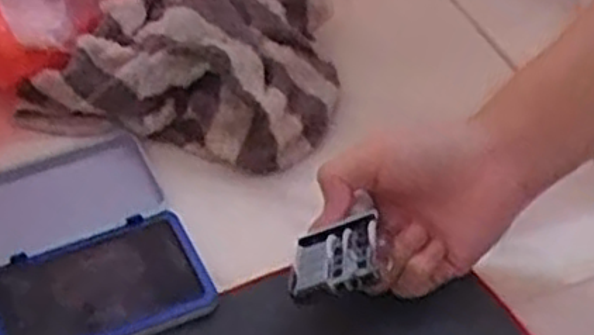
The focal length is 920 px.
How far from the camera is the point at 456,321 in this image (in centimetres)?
49.8

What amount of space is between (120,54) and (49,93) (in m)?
0.057

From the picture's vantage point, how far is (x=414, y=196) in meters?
0.504

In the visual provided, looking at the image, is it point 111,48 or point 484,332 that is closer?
point 484,332

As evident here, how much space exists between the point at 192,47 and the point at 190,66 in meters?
0.013

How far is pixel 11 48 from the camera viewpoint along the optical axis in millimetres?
648

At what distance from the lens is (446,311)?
50.4 cm

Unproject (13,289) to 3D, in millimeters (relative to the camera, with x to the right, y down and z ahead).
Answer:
(-162, 69, 519)

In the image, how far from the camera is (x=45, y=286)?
0.519 m

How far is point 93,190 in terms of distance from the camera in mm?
597

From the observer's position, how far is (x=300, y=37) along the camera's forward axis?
0.658 metres

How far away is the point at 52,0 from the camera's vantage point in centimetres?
66.5

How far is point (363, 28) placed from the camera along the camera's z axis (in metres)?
0.754

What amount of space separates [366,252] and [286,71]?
19.6 centimetres

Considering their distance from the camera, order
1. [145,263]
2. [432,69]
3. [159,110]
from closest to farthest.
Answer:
1. [145,263]
2. [159,110]
3. [432,69]

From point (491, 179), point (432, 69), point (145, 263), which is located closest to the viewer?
point (491, 179)

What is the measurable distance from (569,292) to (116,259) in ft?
0.856

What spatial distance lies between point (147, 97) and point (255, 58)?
0.251 ft

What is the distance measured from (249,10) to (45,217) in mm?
199

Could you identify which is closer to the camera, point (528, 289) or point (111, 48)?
point (528, 289)

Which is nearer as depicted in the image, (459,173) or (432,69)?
(459,173)

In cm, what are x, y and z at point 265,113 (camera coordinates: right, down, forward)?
(-2.0, -3.4, 58.4)

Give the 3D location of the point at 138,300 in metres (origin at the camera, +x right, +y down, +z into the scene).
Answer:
(-0.089, 0.075, 0.514)
